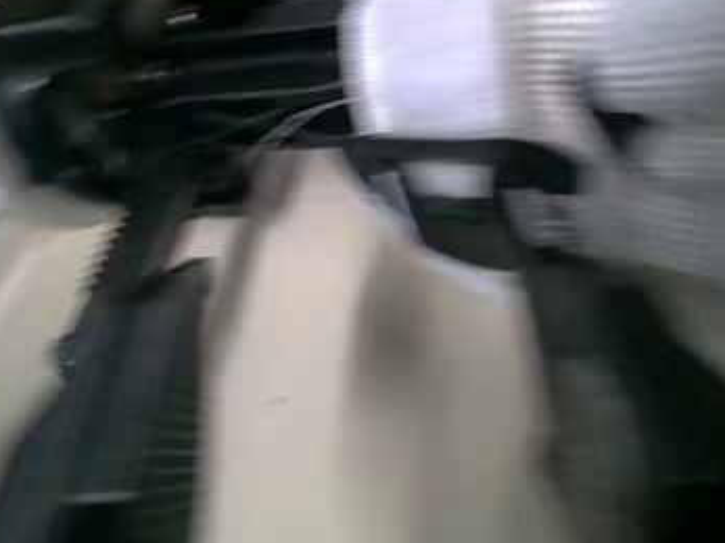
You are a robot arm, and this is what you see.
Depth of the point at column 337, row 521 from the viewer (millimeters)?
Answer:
About 164 mm
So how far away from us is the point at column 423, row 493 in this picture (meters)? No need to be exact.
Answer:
About 0.16 m
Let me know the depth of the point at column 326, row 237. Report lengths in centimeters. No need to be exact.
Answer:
About 19 cm
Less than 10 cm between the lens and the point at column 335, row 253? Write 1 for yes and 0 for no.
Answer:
0
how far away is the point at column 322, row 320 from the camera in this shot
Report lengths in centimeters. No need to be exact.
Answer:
About 18 cm
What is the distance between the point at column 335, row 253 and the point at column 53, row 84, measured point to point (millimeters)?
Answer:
About 73 mm
